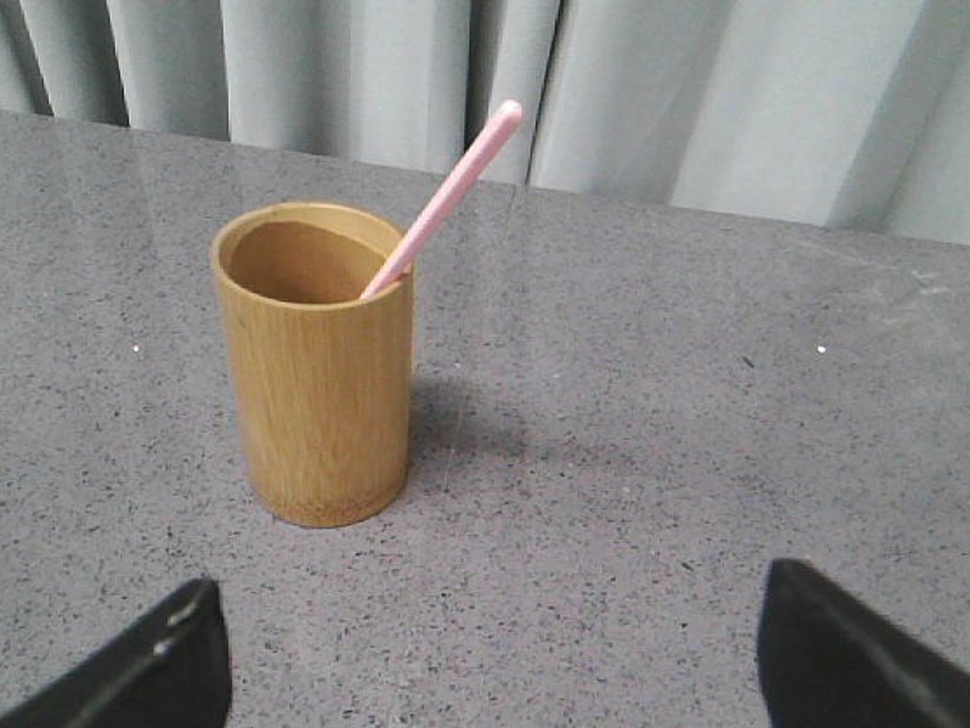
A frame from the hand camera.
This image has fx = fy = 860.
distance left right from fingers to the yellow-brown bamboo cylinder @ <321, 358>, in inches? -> 3 inches to the left.
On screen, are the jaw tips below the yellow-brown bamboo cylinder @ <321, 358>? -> Yes.
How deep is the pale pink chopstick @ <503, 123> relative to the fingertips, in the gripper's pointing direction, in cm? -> 19 centimetres.
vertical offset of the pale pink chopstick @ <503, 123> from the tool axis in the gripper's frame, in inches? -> 2 inches up.
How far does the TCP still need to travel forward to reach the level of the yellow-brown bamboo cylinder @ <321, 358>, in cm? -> 22 centimetres.
